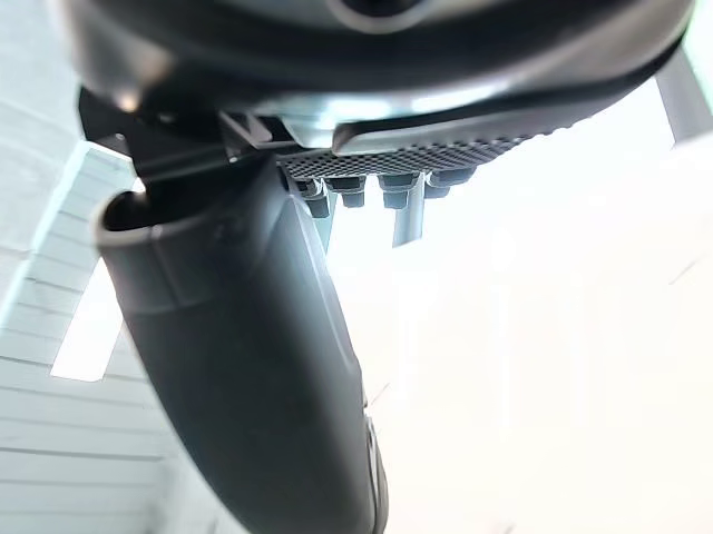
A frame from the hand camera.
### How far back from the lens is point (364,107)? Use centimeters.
approximately 5.0 cm

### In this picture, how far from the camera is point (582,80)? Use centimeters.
approximately 4.6 cm

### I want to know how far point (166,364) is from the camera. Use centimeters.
approximately 5.5 cm

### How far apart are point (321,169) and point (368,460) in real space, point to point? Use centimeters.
approximately 7.3 cm

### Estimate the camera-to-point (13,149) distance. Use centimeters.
approximately 144.0 cm

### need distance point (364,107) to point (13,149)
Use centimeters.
approximately 212.5 cm

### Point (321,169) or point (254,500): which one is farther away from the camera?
point (321,169)

